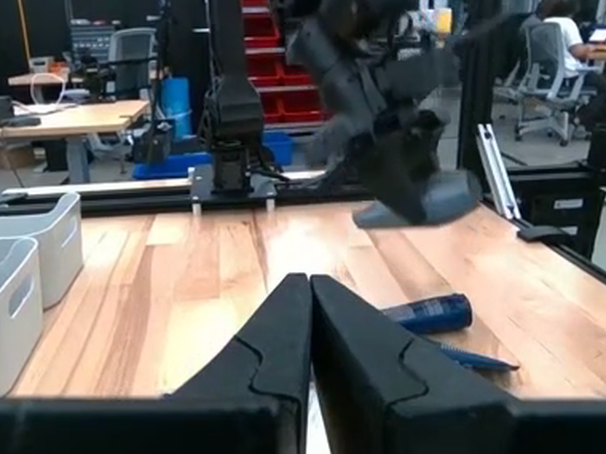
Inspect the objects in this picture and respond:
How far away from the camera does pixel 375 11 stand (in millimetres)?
421

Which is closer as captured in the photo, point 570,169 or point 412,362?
point 412,362

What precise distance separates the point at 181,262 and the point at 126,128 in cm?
151.9

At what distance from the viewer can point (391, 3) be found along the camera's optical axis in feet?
1.37

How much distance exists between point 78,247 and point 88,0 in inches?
162.46

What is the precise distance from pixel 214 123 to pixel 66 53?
3989 mm

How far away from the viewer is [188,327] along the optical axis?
460 millimetres

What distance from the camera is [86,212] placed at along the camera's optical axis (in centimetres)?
73.6

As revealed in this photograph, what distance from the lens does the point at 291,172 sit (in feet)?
2.79

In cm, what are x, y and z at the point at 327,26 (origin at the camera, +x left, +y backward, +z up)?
(-2.1, -44.5, 17.4)

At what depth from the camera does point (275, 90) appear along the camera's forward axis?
371.7 centimetres

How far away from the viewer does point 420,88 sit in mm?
436

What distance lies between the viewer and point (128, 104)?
2.31m

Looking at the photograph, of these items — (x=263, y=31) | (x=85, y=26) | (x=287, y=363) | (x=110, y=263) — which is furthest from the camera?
(x=85, y=26)

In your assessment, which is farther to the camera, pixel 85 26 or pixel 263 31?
pixel 85 26

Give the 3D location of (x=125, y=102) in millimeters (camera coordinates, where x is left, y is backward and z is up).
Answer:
(844, -2370, 589)

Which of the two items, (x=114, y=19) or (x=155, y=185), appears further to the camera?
(x=114, y=19)

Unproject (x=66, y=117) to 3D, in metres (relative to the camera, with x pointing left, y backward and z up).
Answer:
(0.971, -2.029, 0.450)

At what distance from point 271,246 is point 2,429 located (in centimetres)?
59.8

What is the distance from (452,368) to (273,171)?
743 mm

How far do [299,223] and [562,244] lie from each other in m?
0.32

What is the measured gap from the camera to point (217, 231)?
2.207ft

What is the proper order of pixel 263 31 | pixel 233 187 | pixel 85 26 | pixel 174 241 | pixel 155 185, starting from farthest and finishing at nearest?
pixel 85 26 > pixel 263 31 > pixel 155 185 > pixel 233 187 > pixel 174 241
